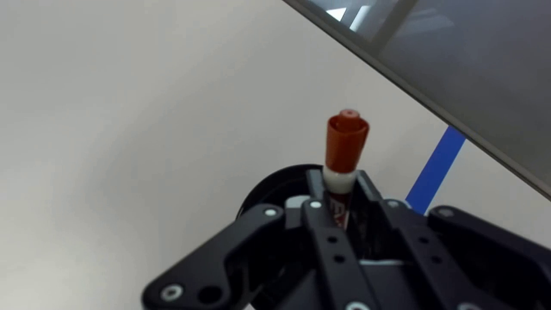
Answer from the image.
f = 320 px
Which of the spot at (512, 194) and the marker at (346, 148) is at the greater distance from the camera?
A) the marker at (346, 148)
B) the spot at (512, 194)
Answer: B)
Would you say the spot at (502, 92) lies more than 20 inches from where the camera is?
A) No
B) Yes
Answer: B)
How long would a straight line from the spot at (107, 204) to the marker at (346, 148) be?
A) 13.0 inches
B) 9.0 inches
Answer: B)
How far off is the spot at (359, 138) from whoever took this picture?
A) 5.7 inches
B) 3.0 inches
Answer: A)
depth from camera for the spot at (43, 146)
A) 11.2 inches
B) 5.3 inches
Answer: A)
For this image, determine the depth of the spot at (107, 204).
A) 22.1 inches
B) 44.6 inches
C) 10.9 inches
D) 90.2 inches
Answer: C)
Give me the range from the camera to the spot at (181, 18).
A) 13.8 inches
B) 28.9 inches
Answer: A)
